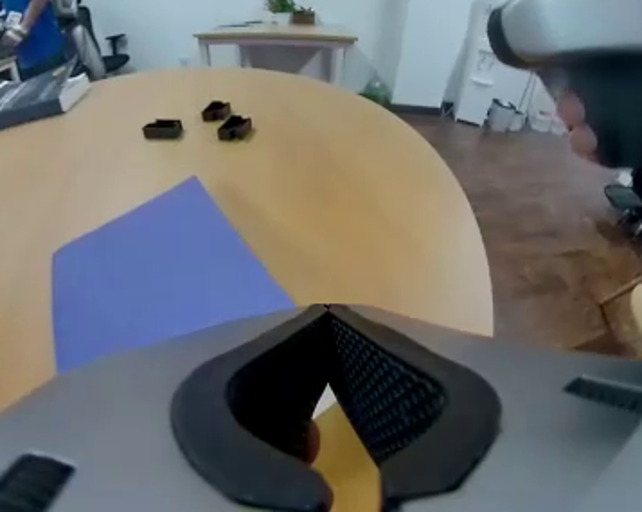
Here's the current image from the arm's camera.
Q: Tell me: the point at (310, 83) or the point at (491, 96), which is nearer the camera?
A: The point at (310, 83).
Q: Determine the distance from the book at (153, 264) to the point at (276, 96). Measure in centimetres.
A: 41.2 cm.
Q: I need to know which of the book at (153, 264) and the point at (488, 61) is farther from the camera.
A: The point at (488, 61).
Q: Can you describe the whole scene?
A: A gripper with dark jaws is held at a light wooden table that has a blue-purple sheet, three small dark objects and a thick book-like item on it. Behind the table are a smaller table with plants, a person in blue and an office chair. The room has pale walls and a brown floor.
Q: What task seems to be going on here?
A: Possibly handling small items on a table with a gripper.
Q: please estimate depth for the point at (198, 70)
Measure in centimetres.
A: 57.9 cm.
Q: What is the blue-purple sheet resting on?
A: It is resting on the round wooden table.
